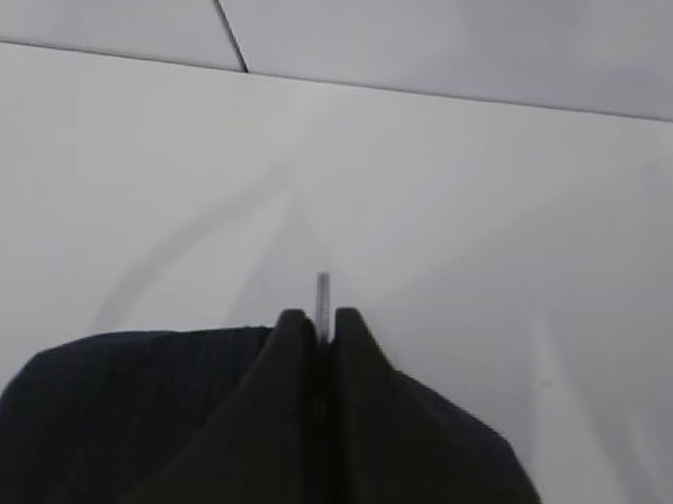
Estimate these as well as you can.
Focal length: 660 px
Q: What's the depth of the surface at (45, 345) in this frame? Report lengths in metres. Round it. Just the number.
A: 0.33
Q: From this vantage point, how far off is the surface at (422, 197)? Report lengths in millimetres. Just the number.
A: 333
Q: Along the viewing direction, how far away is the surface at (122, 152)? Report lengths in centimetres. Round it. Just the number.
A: 37
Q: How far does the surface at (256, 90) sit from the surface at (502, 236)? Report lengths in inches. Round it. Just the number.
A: 6
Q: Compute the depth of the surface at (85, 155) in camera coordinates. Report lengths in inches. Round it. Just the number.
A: 15
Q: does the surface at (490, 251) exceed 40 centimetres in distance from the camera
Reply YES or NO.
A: NO.
